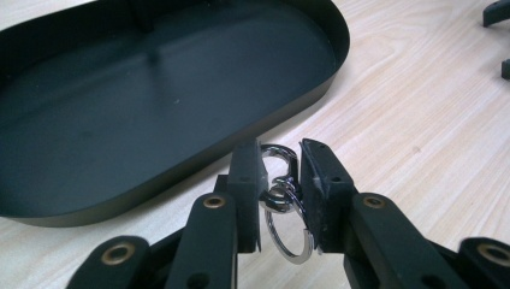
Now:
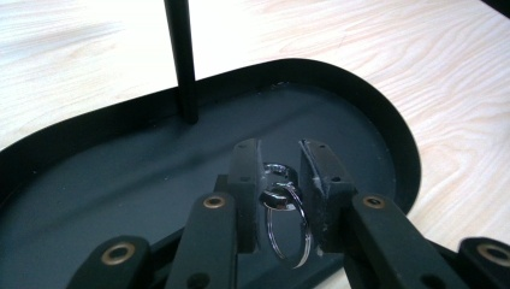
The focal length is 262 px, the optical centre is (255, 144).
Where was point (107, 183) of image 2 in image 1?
[76, 80]
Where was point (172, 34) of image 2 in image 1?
out of view
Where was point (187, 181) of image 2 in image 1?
[147, 74]
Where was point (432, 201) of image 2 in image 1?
[368, 78]
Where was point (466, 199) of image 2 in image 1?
[398, 74]
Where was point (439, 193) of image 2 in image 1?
[375, 71]
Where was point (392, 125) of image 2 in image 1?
[329, 16]
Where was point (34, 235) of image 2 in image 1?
[17, 120]
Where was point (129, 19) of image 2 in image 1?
out of view
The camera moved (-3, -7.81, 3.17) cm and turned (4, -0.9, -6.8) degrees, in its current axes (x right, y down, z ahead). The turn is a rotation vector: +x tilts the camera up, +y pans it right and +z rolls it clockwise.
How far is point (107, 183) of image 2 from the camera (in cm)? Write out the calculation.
Match in image 1: (76, 80)
Lens distortion: small
With the camera's turn undone = (76, 80) rotated by (-4, 0.9, 6.8) degrees = (92, 80)
Shift in y = 80 - 183 = -103 px
Pixels from centre = 80 - 144 = -64 px
Depth = (focal length · move down - pixels from centre · move ahead) / shift = (262 · (-7.81) - (-64) · 3.17) / (-103) = (-2046.22 - (-202.88)) / (-103) = -1843.34 / (-103) = 17.9 cm
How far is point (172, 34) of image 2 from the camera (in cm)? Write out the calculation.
Match in image 1: out of view, so can't triangulate
Estimated depth ≈ 15.0 cm
